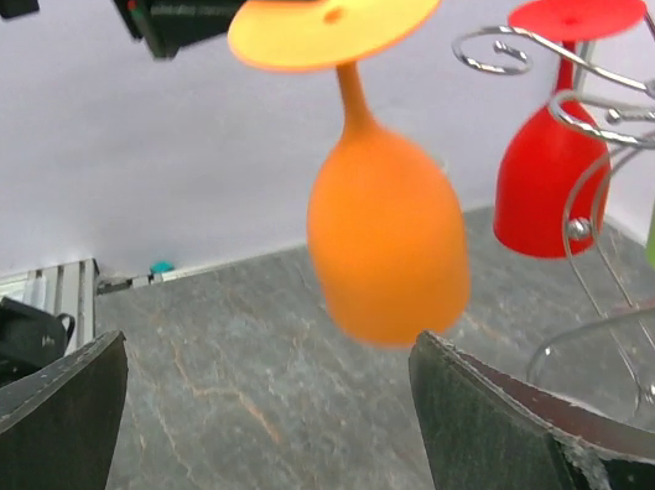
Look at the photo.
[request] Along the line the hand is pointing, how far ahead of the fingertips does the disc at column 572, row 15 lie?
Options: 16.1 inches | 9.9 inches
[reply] 9.9 inches
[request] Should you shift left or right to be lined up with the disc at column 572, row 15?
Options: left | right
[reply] right
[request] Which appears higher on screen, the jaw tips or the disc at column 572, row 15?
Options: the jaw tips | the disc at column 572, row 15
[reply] the disc at column 572, row 15
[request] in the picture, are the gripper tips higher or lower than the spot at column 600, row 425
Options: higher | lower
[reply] higher
